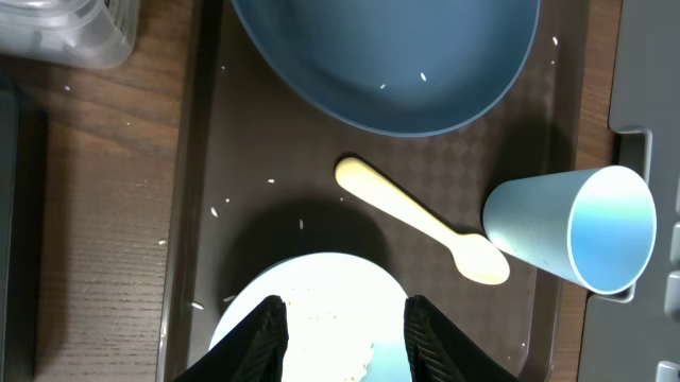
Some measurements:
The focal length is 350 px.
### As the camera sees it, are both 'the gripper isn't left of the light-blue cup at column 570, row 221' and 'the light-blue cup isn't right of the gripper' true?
no

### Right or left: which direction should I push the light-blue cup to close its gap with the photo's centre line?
left

